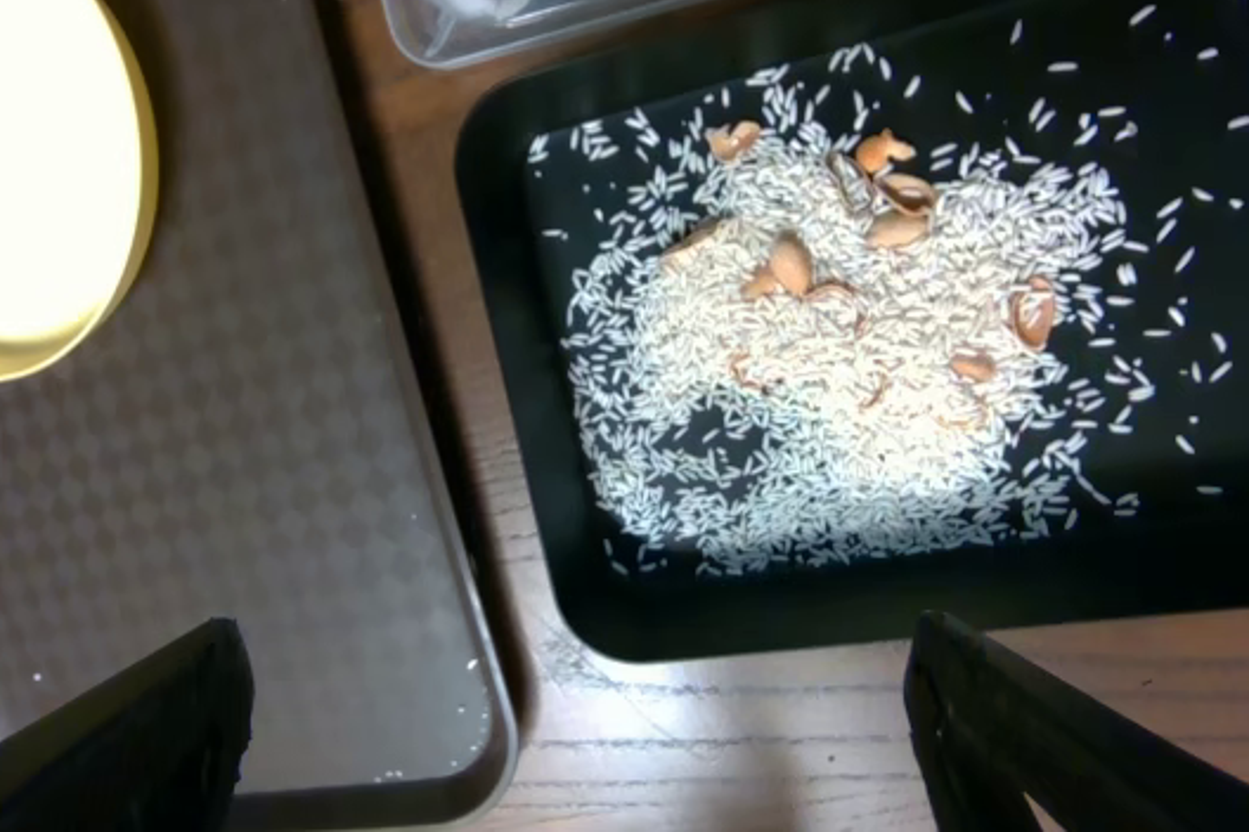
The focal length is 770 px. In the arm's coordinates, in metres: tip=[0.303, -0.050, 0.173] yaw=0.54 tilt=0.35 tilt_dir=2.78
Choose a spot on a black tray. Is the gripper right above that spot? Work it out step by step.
Black tray: pixel (1209, 551)
Spot straight below the gripper: (681, 424)
Gap right in the image ≈ 0.161 m
Gap up in the image ≈ -0.030 m
Image right, in the arm's axes = (cos(yaw), sin(yaw)) = (cos(0.54), sin(0.54)) = (0.858, 0.514)
Image up, in the arm's axes = (-sin(yaw), cos(yaw)) = (-0.514, 0.858)
Move = gap right * image right + gap up * image up = 0.161 * (0.858, 0.514) + (-0.030) * (-0.514, 0.858) = (0.154, 0.057) m
Goal = tip + move = (0.303, -0.050) + (0.154, 0.057) = (0.457, 0.007) m
Length of the move = sqrt(0.154^2 + 0.057^2) = 0.164 m
Lined up (within 0.02 m)? 0.164 >= 0.02, so no
